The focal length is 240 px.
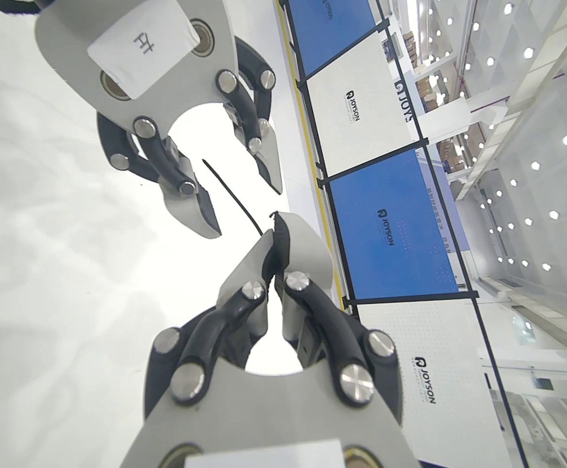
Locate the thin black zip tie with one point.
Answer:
(229, 190)

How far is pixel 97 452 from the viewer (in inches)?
7.74

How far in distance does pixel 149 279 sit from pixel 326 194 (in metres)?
2.606

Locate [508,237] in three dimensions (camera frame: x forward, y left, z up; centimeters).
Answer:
(594.0, -594.5, -10.0)

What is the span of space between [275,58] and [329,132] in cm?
103.3

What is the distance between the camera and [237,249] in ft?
1.370

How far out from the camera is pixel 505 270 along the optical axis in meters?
6.094

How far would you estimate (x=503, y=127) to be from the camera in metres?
4.972

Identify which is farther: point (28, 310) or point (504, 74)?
point (504, 74)

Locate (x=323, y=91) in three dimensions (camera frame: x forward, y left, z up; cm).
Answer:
(274.9, -50.7, 178.2)

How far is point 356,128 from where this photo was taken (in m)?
2.508

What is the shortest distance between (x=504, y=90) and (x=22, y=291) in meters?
7.279

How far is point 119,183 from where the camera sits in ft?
0.878

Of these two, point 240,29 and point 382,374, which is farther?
point 240,29

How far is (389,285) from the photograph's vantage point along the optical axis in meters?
2.260

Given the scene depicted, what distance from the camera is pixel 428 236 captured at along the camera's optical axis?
2.091m

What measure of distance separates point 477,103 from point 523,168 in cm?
194.2

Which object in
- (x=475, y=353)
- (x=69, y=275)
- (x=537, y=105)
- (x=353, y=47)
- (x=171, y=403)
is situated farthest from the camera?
(x=537, y=105)
